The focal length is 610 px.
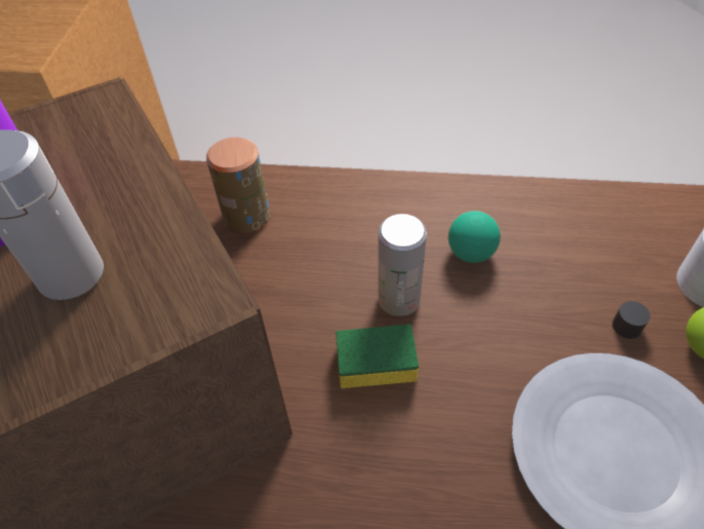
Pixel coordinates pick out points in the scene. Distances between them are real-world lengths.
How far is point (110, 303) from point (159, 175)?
148 mm

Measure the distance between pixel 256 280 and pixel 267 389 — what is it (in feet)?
0.84

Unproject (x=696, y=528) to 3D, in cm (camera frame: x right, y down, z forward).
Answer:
(32.8, 25.1, 58.3)

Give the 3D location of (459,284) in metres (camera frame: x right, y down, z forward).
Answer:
(0.138, 0.025, 0.788)

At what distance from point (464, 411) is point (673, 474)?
0.22 m

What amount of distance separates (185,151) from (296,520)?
6.618 feet

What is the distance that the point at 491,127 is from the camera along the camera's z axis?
2.44 meters

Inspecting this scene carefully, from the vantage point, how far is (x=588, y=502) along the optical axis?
0.61 metres

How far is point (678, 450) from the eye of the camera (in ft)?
2.10

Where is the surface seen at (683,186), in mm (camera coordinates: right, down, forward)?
(479, -113, 885)

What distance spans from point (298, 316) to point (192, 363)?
11.50 inches

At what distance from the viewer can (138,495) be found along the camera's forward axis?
0.58 m

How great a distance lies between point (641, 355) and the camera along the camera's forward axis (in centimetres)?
71.5

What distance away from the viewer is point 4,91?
5.012 feet

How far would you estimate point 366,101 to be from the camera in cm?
257.3

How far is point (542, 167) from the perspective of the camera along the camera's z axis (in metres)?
2.29

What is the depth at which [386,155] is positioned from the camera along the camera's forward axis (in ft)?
7.74

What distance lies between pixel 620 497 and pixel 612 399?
4.28 inches
